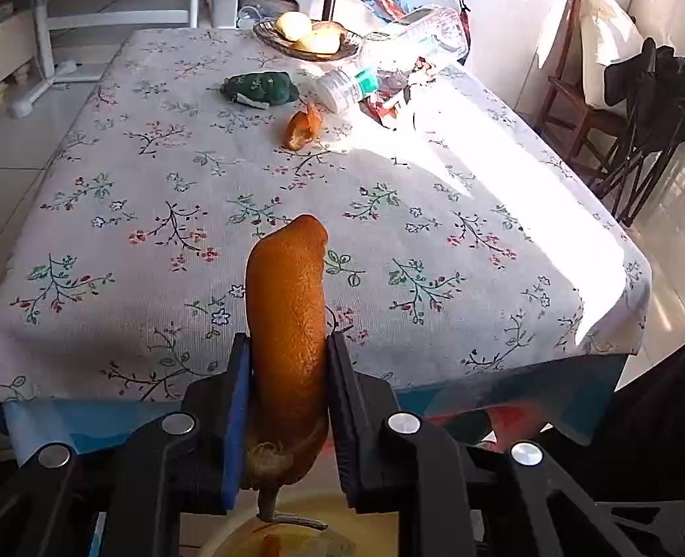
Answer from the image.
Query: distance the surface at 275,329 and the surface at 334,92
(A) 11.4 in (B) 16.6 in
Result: A
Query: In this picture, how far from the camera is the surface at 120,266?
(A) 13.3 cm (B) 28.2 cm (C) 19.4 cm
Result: C
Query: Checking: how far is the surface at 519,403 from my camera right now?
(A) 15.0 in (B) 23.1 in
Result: A
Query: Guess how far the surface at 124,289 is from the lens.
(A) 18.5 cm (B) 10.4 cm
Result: A
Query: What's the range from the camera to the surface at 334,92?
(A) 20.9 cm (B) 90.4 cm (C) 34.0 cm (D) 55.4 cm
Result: C
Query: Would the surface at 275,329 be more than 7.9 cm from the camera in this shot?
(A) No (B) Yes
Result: B
